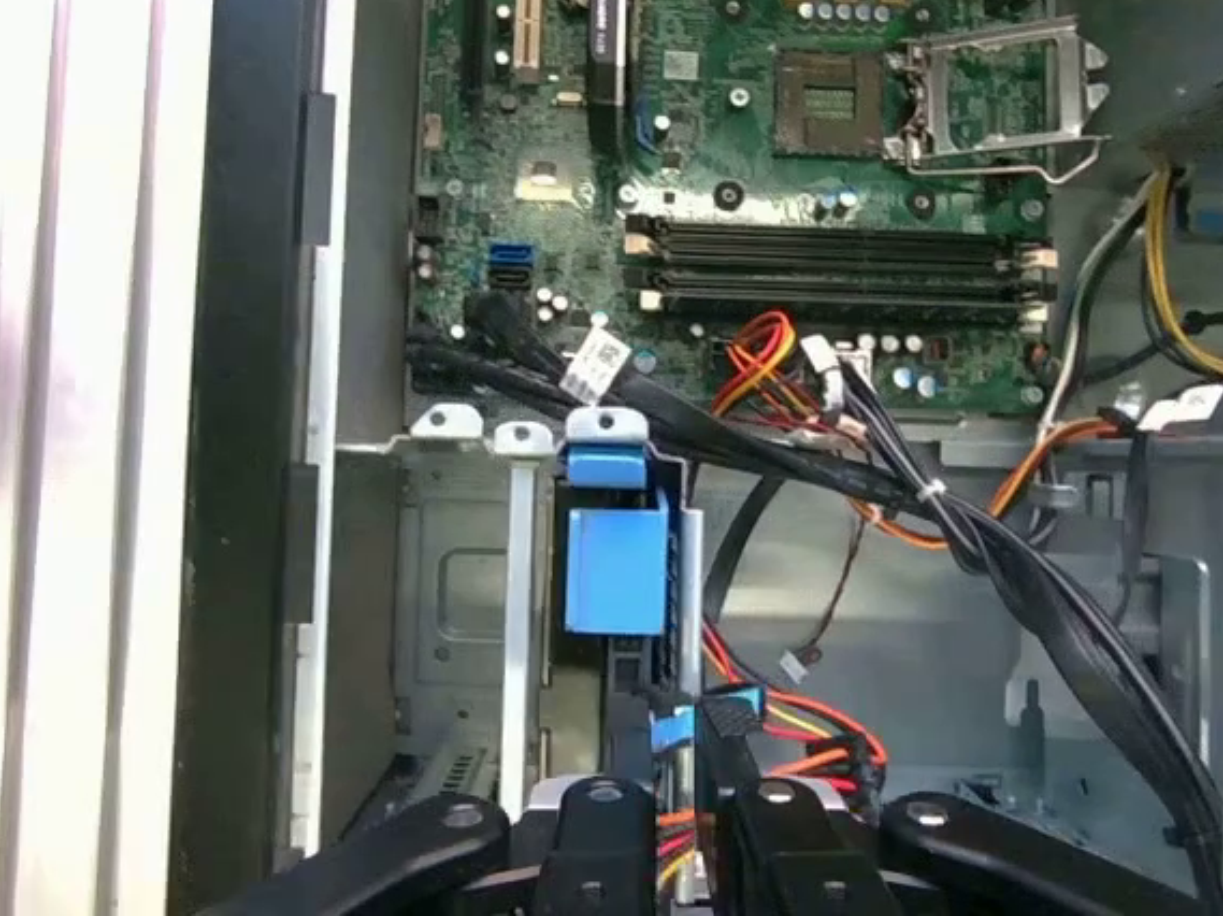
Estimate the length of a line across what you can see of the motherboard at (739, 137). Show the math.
Actual span ≈ 23.3 cm
Edges: (422, 122), (1039, 153)
Span in pixels = √((1039 - 422)² + (153 - 122)²) = 618 px
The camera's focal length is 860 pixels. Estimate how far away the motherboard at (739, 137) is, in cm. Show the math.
Distance from the camera = focal length × actual span / span in pixels = 860 × 23.3 / 618 = 32.4 cm
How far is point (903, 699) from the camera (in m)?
0.34
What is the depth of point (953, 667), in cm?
33.8
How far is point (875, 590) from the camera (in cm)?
33.9
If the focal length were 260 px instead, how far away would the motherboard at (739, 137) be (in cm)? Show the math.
Distance from the camera = focal length × actual span / span in pixels = 260 × 23.3 / 618 = 9.8 cm
